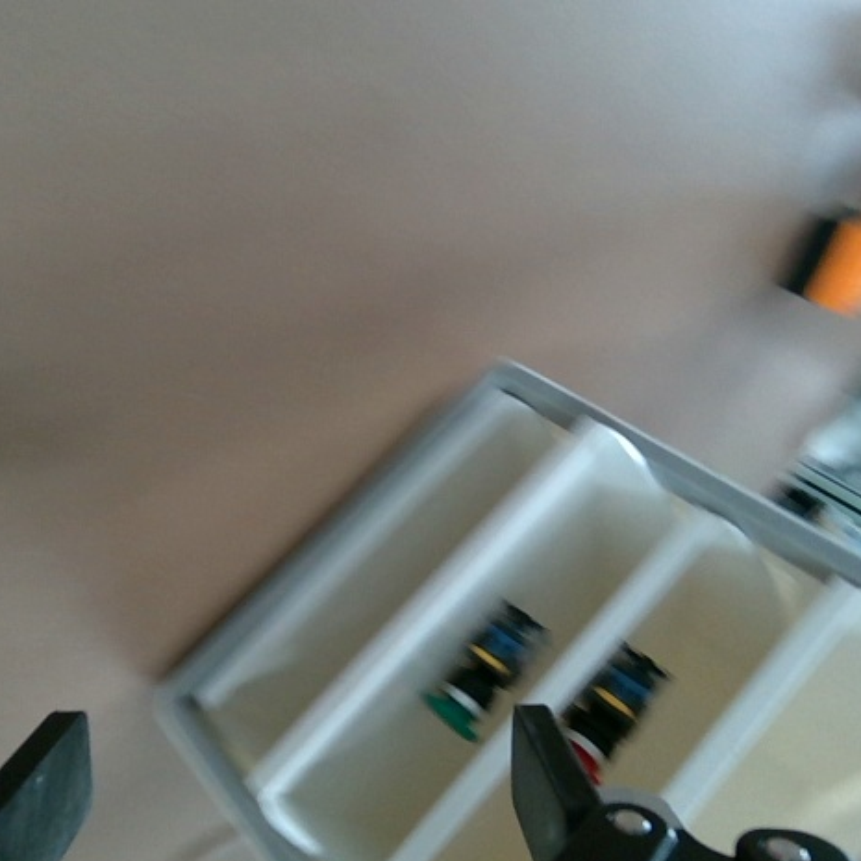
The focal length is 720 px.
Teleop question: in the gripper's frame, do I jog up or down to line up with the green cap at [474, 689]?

down

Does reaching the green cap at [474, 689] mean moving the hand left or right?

right

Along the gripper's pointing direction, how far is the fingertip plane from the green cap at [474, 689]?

~22.5 cm

